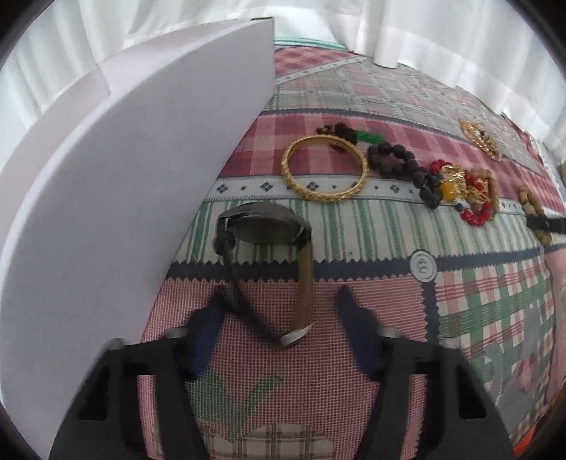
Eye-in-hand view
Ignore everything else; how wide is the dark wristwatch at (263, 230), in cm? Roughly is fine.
5cm
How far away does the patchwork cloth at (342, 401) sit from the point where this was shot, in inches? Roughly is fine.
3in
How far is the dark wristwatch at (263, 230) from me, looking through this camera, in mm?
115mm
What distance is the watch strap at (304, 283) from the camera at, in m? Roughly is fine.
0.12m
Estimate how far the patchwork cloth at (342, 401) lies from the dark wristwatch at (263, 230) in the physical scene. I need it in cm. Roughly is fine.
10cm
